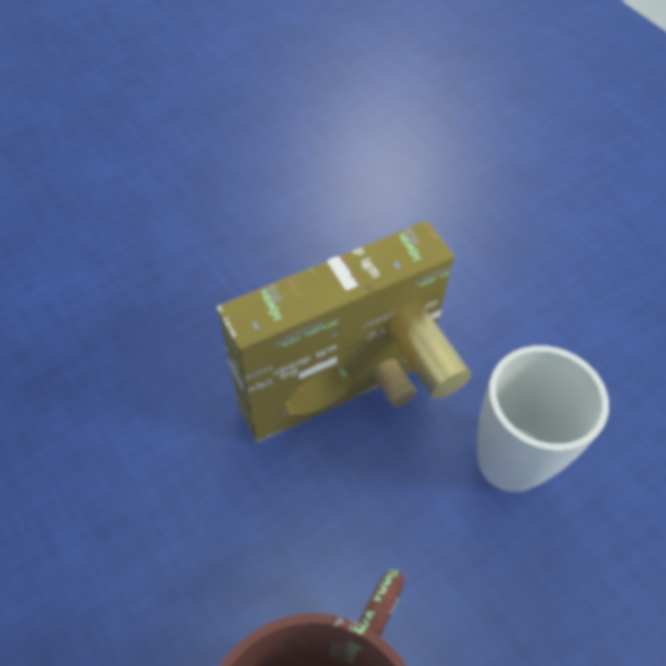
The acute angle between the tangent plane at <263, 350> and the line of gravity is 1 degree.
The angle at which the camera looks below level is 58 degrees.
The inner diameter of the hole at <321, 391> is 44 millimeters.
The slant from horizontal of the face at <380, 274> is 0 degrees.
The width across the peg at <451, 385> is 24 millimeters.
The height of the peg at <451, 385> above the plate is 46 millimeters.
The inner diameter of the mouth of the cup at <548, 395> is 51 millimeters.
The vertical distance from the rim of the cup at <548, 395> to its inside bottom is 75 millimeters.
